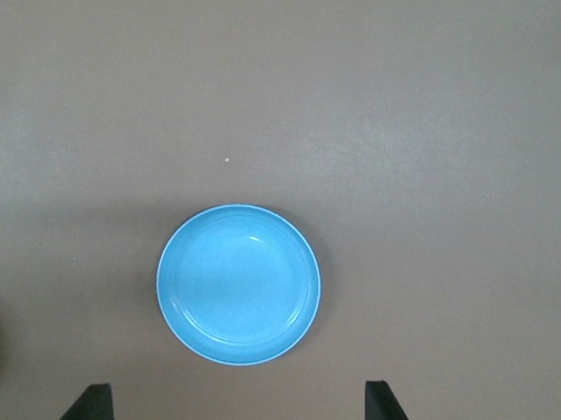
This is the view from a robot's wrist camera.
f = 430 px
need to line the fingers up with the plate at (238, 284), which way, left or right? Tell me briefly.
For the plate at (238, 284), it's left.
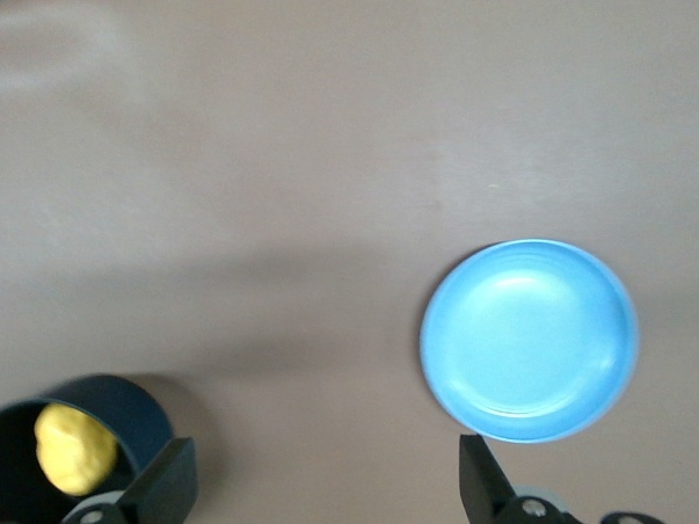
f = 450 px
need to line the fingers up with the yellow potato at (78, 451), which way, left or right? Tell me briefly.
For the yellow potato at (78, 451), it's left.
